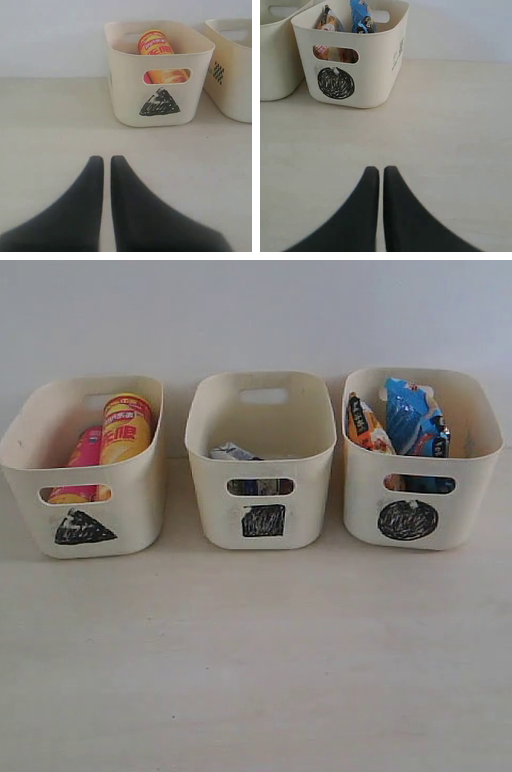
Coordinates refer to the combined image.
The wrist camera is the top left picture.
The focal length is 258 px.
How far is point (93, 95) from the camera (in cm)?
60.6
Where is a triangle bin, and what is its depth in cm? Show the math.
Position in the image: (125, 100)
Endpoints: (109, 74), (206, 72)
Apparent size = √((206 - 109)² + (74 - 72)²) = 97 px
Real size ≈ 16.8 cm
Depth = focal length · real size / apparent size = 258 · 16.8 / 97 = 44.7 cm
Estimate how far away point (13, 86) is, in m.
0.642
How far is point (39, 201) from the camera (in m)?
0.339
